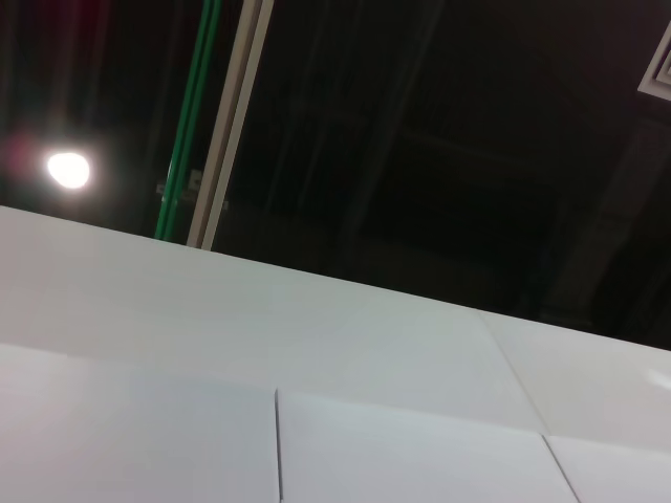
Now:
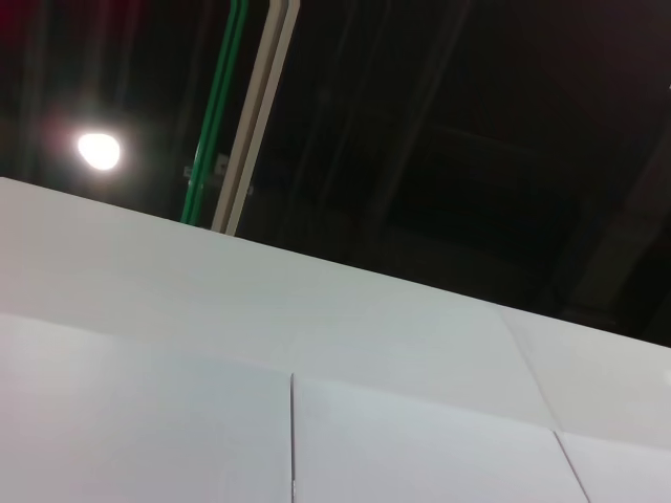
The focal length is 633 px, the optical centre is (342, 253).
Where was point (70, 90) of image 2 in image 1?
[37, 109]
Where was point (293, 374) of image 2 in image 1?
[277, 390]
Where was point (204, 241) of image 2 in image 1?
[182, 257]
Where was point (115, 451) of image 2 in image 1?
[99, 477]
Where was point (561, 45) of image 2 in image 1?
[528, 52]
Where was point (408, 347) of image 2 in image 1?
[393, 356]
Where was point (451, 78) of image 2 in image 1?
[422, 87]
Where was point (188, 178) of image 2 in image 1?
[161, 195]
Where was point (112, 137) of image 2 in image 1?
[81, 156]
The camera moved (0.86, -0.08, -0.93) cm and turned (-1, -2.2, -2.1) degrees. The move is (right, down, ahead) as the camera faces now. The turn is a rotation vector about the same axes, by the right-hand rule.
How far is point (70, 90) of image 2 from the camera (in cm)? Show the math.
Same point in image 1: (37, 109)
Lens distortion: small
Without the rotation = (37, 109) rotated by (1, 2.2, 2.1) degrees = (71, 89)
Shift in x = 71 - 70 = 1 px, too small to triangulate
Estimated depth ≈ 219.5 cm
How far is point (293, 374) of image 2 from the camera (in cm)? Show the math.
Same point in image 1: (277, 390)
Lens distortion: small
Without the rotation = (277, 390) rotated by (1, 2.2, 2.1) degrees = (297, 376)
Shift in x = 297 - 293 = 4 px, too small to triangulate
Estimated depth ≈ 84.4 cm
